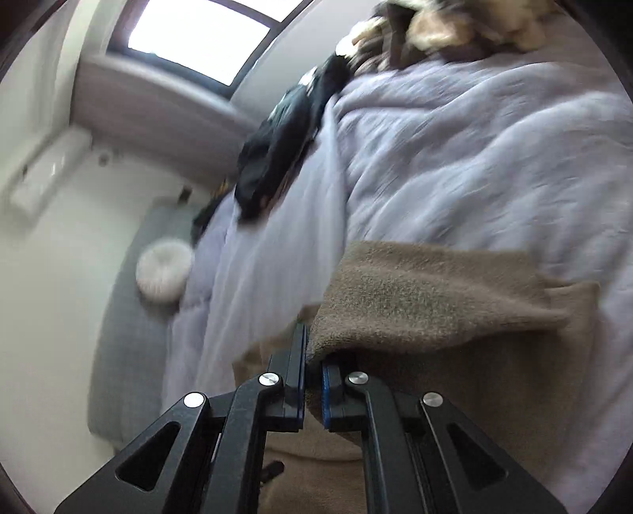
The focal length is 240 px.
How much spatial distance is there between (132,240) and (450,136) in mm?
1815

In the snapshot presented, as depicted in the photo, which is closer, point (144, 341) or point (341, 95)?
point (341, 95)

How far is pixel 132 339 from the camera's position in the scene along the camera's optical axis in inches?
39.39

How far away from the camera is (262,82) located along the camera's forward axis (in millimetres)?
1276

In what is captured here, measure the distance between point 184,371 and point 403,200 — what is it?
0.93m

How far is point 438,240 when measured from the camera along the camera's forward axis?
217 mm

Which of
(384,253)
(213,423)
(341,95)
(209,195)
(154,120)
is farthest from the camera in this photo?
(209,195)

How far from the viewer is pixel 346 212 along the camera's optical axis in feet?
1.23

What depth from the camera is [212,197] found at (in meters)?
2.01

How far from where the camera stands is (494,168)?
178 mm

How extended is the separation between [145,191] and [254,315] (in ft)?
5.81

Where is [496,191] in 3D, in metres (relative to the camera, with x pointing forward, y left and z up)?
(0.168, -0.173, 0.072)

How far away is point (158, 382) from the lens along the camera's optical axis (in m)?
0.96

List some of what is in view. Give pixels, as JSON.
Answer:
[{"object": "window", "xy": [206, 35]}]

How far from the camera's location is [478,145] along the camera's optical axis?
0.20 meters

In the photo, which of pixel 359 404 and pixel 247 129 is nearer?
pixel 359 404

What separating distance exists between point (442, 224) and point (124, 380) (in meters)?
1.42

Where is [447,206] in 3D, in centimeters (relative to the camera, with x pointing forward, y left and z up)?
(22.0, -14.3, 6.6)
